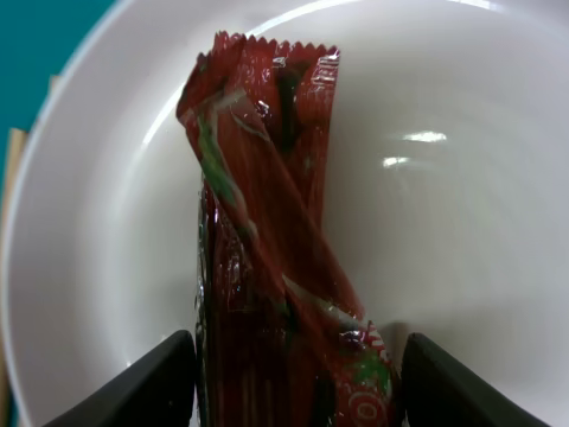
(1) camera to point 170,341 distance pls
In inches, please. Leave out the unit.
Solution: 3.4
(2) Kindly provide the distance between point 372,82 and point 385,268. In inches, please. Leave out the unit.
Solution: 1.9
(3) For this image, determine the depth of point 415,248. In inches, please. Leave out the unit.
Solution: 4.0
(4) Quick one: depth of point 372,82 in inches? Leave out the unit.
Solution: 3.8
(5) Estimate the distance from the camera to point 350,233. In inches, please. Leave out the unit.
Solution: 4.0
(6) I'd like to know the distance between point 170,341 and point 6,236. In inches, please. Leave out the unit.
Solution: 1.8
